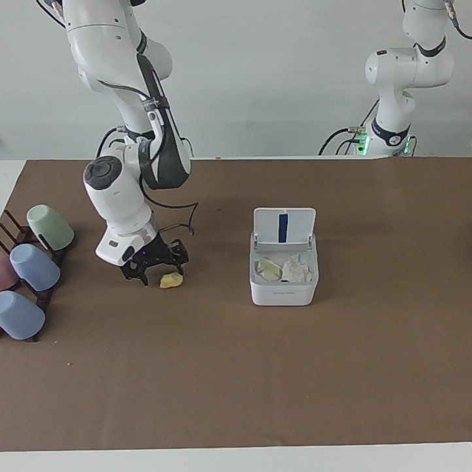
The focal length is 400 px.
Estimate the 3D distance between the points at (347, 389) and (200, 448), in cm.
31.7
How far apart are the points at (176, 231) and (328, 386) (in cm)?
54.8
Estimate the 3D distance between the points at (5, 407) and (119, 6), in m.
0.81
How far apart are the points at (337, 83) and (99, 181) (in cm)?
134.9
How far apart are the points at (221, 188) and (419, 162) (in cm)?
61.4
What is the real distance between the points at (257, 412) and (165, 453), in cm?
19.1
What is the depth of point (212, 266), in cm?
101.6
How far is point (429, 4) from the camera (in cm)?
97.3
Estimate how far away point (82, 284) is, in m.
0.98
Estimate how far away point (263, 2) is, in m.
1.47
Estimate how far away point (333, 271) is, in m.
1.02
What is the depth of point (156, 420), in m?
0.81
